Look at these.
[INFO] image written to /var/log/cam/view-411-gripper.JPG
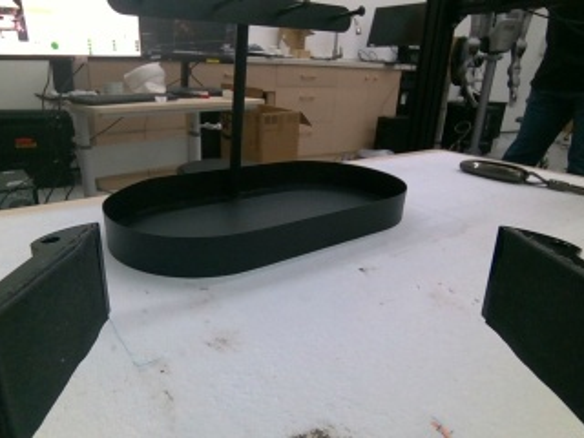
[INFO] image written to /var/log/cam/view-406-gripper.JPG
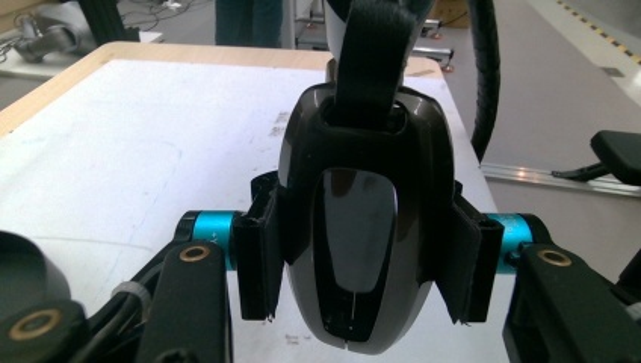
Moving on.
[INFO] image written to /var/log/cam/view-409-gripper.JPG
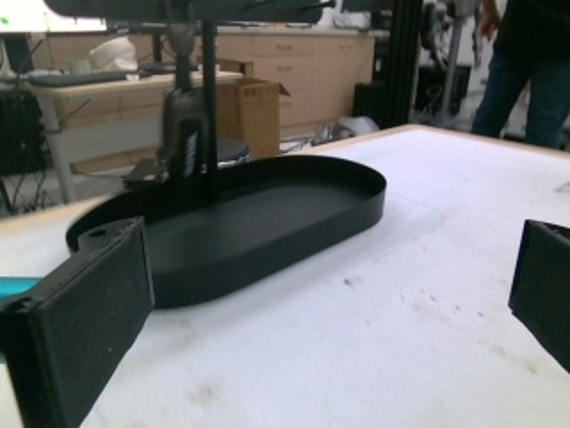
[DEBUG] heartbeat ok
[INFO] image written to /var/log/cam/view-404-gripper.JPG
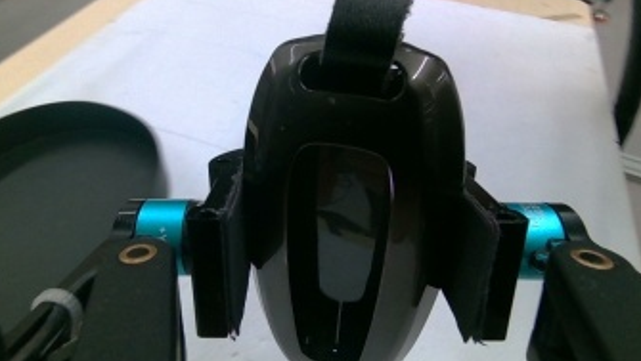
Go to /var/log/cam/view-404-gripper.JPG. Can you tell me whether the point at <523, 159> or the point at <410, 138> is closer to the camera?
The point at <410, 138>.
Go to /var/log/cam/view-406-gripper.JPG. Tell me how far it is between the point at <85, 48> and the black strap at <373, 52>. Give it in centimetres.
About 232.6 cm.
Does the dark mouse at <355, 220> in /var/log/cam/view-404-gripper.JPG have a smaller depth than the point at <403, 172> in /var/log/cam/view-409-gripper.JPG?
Yes.
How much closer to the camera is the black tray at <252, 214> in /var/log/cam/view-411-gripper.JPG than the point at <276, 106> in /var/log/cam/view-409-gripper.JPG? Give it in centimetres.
194.1 cm.
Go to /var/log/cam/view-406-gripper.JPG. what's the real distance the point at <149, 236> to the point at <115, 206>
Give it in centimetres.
About 5.2 cm.
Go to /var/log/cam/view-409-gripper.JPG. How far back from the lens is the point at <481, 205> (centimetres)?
About 41.0 cm.
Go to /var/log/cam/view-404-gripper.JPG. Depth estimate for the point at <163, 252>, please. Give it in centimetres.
About 6.8 cm.
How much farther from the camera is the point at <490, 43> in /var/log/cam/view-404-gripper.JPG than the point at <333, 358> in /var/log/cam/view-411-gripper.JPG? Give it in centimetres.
24.1 cm.
